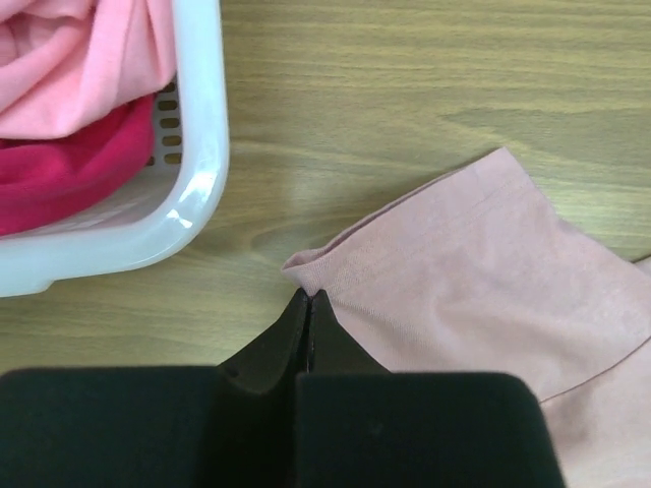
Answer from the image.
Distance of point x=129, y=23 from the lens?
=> 13.3 cm.
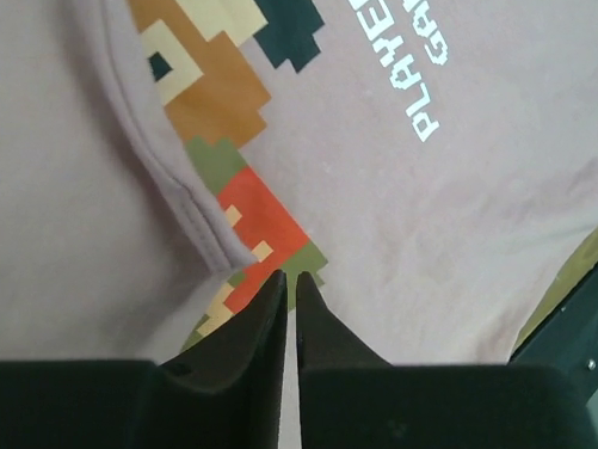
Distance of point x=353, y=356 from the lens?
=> 8.1 cm.
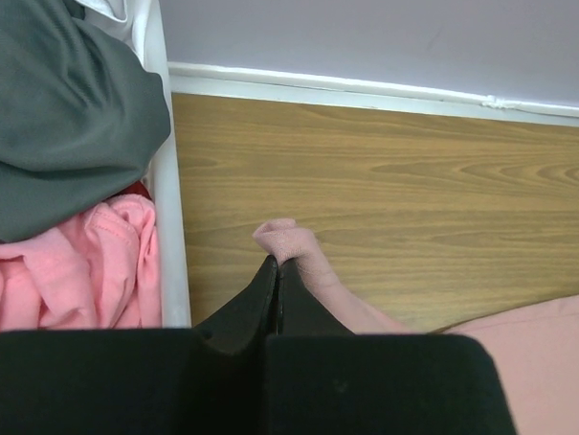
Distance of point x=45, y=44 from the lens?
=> 20.2 cm.
